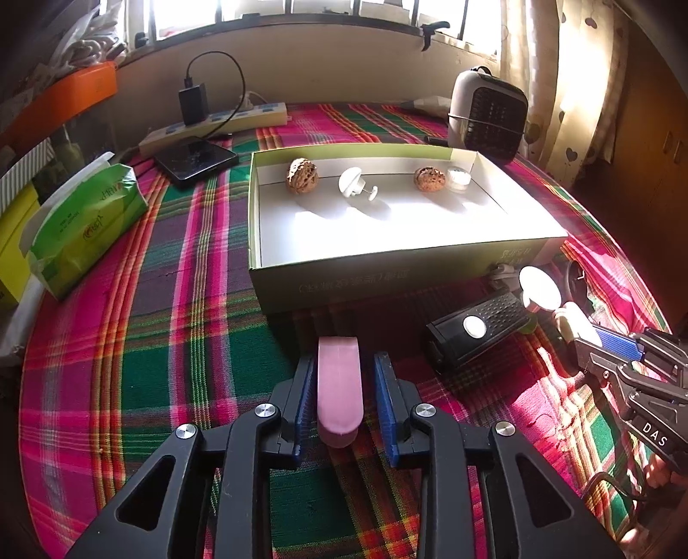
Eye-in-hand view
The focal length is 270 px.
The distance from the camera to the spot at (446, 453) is 58 millimetres.
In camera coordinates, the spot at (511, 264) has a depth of 164 millimetres.
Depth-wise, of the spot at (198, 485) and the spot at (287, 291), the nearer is the spot at (198, 485).
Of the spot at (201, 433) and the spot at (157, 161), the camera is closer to the spot at (201, 433).
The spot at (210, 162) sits 243 millimetres from the camera.
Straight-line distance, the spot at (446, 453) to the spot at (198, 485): 69 millimetres.
